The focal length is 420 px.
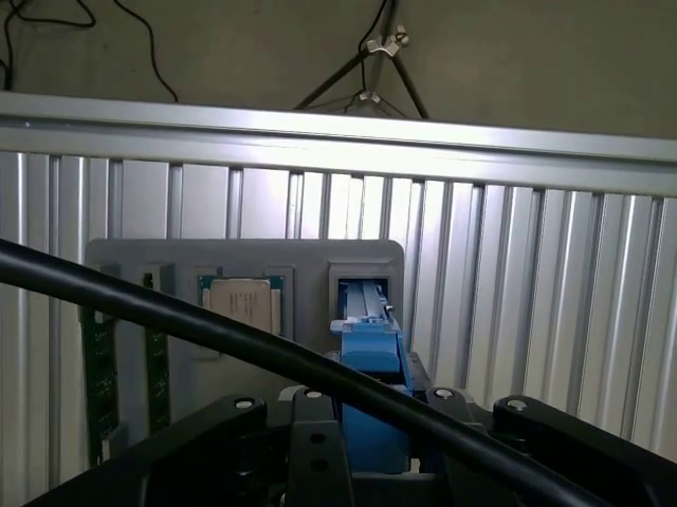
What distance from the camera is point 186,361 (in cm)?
26.2

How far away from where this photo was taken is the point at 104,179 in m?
0.268

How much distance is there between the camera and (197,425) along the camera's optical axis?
0.093m

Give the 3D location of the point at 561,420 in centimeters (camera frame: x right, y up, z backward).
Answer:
(5.2, -3.8, -9.7)

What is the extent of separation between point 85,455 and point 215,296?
156mm

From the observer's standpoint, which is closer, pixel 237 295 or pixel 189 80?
pixel 237 295

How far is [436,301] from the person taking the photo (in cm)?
27.9

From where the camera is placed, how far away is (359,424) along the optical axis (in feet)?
0.373

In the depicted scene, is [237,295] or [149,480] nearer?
[149,480]

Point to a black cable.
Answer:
[213,329]

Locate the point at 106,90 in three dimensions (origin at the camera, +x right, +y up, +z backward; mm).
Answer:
(-603, 438, -1072)

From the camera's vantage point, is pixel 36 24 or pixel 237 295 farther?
pixel 36 24

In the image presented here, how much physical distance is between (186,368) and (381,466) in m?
0.182

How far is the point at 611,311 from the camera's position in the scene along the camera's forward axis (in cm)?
28.0

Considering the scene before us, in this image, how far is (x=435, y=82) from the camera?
1.104 metres

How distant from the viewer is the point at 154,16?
106.4cm

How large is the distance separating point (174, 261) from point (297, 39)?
0.997 meters

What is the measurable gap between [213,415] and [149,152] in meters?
0.220
